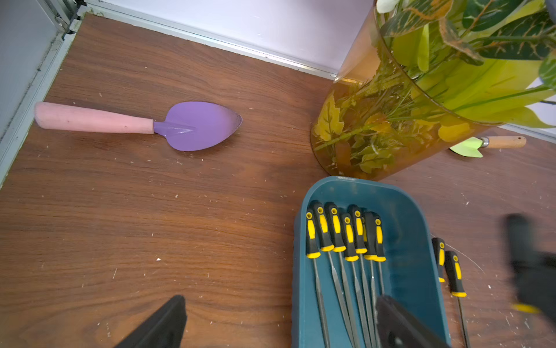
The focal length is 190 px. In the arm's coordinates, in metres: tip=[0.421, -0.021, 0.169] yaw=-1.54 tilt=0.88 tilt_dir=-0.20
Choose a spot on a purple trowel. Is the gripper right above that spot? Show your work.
Purple trowel: pixel (199, 123)
Going straight down, the gripper lands at: (244, 282)
Offset right in the picture ≈ -0.075 m
Offset up in the picture ≈ 0.193 m
Picture right, in the arm's axes = (cos(yaw), sin(yaw)) = (cos(-1.54), sin(-1.54)) = (0.031, -1.000)
Picture up, in the arm's axes = (-sin(yaw), cos(yaw)) = (1.000, 0.031)
Move = offset right × picture right + offset up × picture up = -0.075 × (0.031, -1.000) + 0.193 × (1.000, 0.031) = (0.191, 0.081) m
New position = tip + move = (0.421, -0.021) + (0.191, 0.081) = (0.612, 0.060) m
Distance to move = √(0.191² + 0.081²) = 0.207 m
Lined up (within 0.02 m)? 0.207 ≥ 0.02, so no
